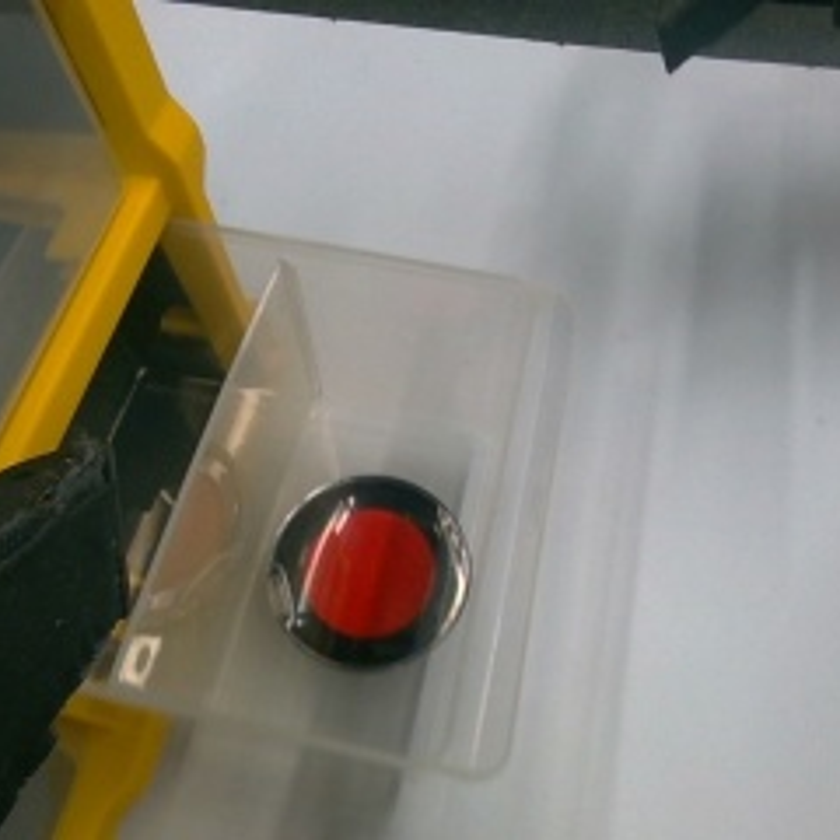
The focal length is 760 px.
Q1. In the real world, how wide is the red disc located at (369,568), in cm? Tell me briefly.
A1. The true width of the red disc located at (369,568) is 3.8 centimetres.

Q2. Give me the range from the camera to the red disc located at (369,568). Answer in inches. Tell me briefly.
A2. The camera is separated from the red disc located at (369,568) by 9.3 inches.

